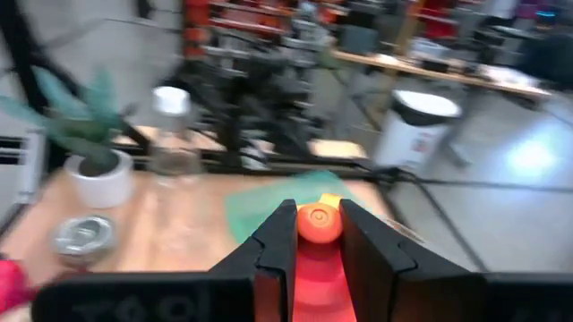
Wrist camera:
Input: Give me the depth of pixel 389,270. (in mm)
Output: Looks like 60 mm.
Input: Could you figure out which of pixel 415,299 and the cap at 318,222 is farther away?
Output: The cap at 318,222 is further.
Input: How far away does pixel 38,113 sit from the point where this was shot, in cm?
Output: Estimated at 46.1 cm.
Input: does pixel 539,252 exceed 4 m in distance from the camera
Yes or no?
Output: No.
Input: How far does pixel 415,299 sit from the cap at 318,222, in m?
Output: Around 0.053 m, point to point.
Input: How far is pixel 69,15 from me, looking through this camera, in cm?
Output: It's about 338.2 cm away.
